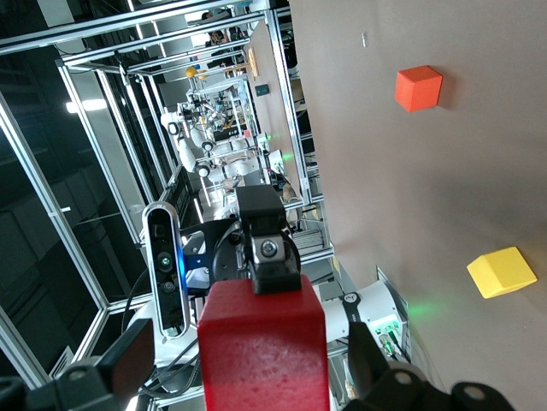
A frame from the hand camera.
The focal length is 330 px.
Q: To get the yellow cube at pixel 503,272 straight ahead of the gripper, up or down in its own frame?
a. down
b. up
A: a
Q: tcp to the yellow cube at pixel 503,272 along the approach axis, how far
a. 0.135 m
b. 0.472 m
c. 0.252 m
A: c
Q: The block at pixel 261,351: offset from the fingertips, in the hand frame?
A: right 0.004 m, down 0.004 m, back 0.016 m
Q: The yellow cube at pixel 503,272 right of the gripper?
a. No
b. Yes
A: b
